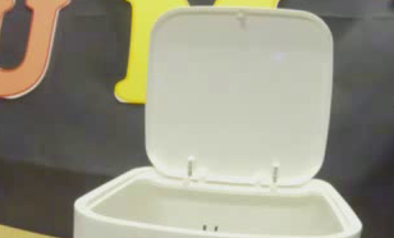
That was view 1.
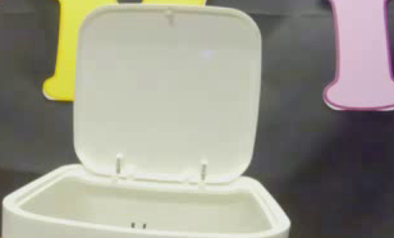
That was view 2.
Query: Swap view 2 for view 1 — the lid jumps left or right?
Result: Right.
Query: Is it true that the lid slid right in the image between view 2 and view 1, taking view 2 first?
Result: Yes.
